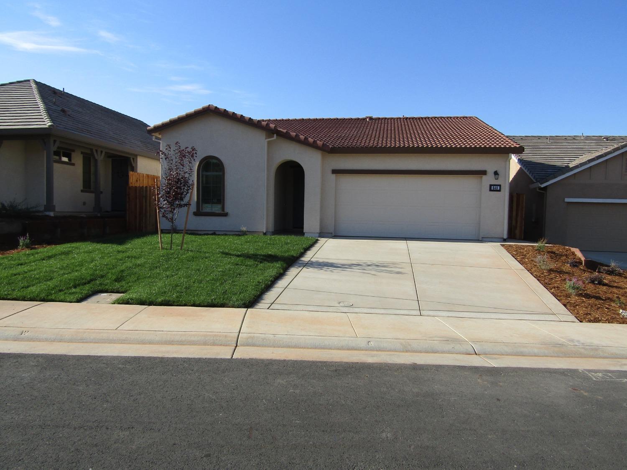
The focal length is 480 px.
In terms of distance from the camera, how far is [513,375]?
578cm

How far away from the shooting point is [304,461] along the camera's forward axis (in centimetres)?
371

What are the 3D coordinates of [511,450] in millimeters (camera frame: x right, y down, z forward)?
(1644, 1784, 3969)

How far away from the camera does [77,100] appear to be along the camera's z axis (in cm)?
2116

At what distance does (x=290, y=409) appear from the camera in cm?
464

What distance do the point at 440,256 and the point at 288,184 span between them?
832 cm

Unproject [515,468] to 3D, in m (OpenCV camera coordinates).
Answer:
(1.55, 1.80, 3.69)

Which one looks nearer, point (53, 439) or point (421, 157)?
point (53, 439)

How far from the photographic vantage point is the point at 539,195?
20578 mm

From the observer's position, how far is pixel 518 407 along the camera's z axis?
15.9 ft

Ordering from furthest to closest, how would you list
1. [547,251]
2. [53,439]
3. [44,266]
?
[547,251]
[44,266]
[53,439]

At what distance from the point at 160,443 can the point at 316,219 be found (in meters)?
13.7

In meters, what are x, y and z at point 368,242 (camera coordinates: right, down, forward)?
(1.86, 0.27, 16.05)

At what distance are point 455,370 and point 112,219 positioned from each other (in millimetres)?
14863

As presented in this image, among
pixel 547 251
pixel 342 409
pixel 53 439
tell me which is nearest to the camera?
pixel 53 439

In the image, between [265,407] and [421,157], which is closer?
[265,407]

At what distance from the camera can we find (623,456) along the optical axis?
3896mm

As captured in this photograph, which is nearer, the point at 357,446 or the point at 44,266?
the point at 357,446

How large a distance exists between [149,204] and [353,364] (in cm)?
1387

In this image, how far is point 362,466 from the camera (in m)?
3.66

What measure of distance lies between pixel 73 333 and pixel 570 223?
705 inches

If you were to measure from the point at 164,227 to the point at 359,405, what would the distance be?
1447 cm

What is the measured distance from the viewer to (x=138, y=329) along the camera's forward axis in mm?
7000
